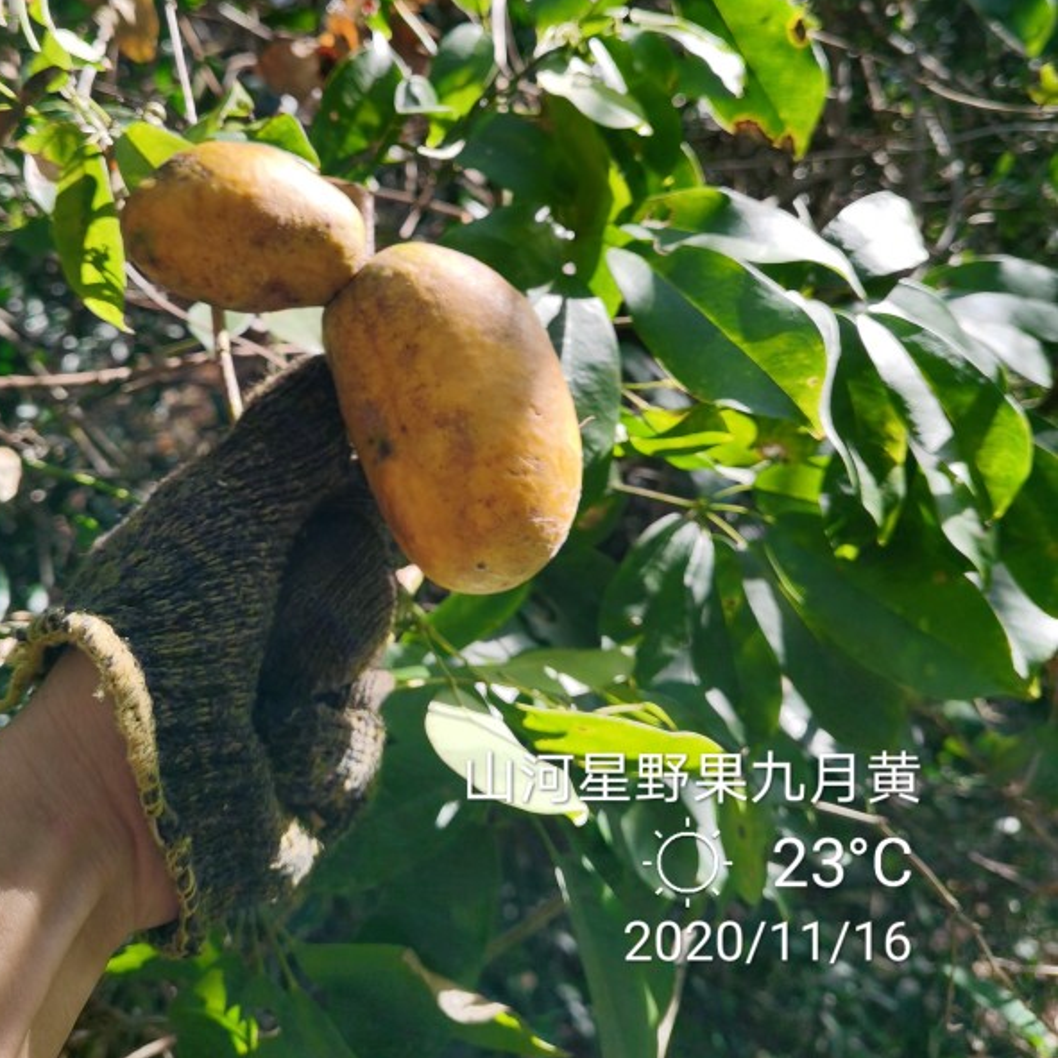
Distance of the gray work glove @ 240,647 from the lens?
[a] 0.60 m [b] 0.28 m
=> [a] 0.60 m
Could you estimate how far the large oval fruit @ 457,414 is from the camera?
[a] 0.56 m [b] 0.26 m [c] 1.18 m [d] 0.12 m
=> [a] 0.56 m
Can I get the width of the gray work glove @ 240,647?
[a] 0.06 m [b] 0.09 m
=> [b] 0.09 m
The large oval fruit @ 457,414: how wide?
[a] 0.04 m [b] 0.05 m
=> [b] 0.05 m
